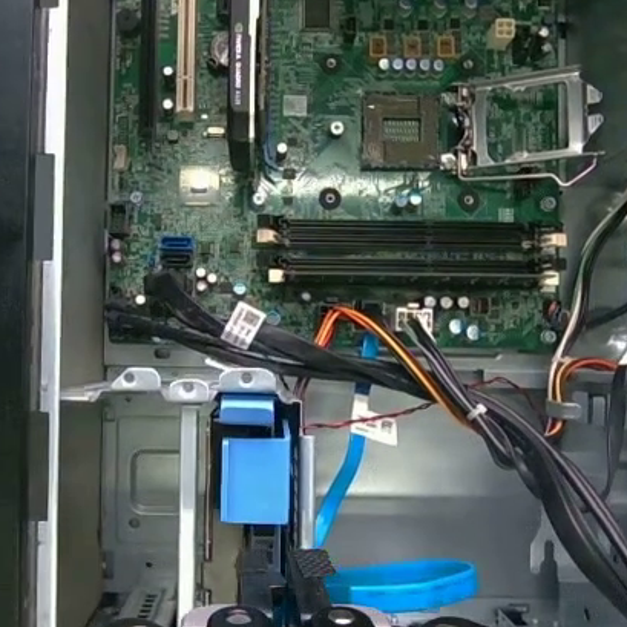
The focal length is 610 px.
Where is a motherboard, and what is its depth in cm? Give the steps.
Position in the image: (313, 121)
Opposite edges: (113, 146), (554, 160)
Size in pixels = sqrt((554 - 113)^2 + (160 - 146)^2) = 441 px
Real size ≈ 23.3 cm
Depth = focal length * real size / size in pixels = 610 * 23.3 / 441 = 32.2 cm
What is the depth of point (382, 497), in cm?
34.5
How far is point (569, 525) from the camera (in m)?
0.228
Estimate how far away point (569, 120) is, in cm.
30.9
